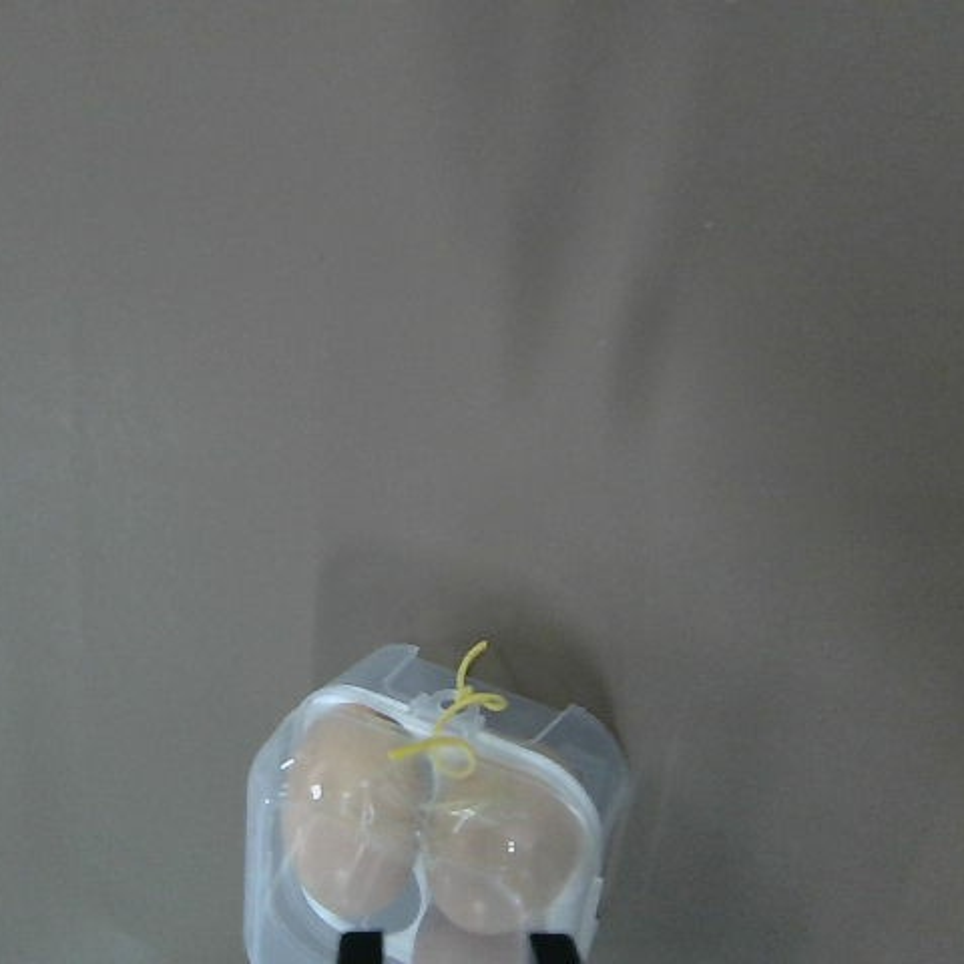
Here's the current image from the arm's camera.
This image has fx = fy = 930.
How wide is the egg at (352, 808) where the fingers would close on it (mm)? Somewhere near 40 mm.
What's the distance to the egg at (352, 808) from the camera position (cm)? The camera is 27 cm from the egg at (352, 808).
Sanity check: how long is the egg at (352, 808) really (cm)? I'd guess 6 cm.
